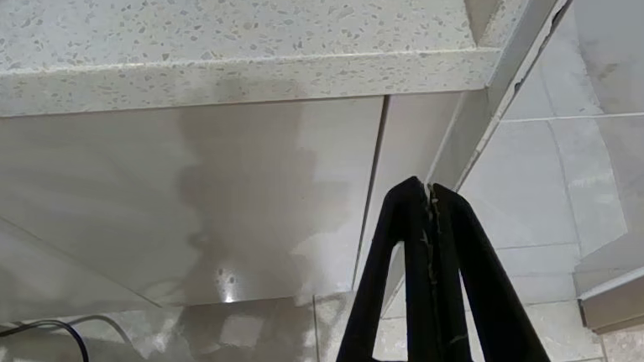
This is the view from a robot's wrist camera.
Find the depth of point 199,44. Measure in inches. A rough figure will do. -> Roughly 11 in.
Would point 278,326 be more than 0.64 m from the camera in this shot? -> yes
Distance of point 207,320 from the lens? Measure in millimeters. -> About 1209 mm from the camera.
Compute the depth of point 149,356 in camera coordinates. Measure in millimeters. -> I'd estimate 1190 mm.
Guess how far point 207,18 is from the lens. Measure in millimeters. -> The camera is 294 mm from point 207,18.
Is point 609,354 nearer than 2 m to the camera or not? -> yes
